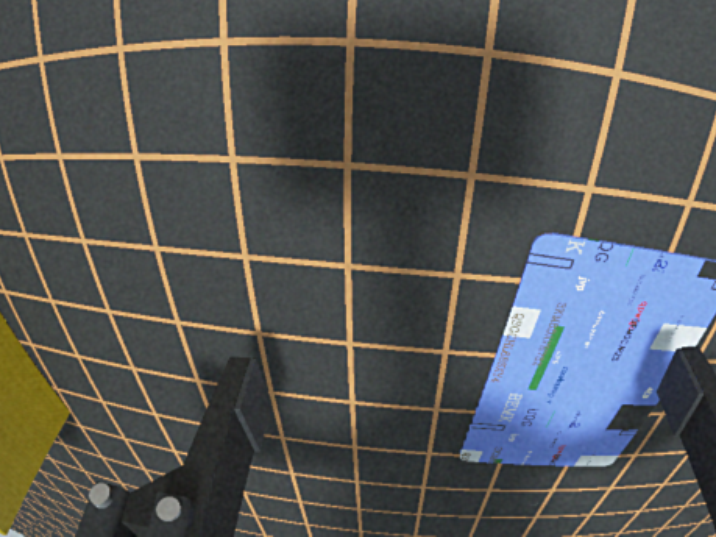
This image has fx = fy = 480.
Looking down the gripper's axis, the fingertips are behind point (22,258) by two centimetres.
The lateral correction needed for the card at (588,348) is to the right.
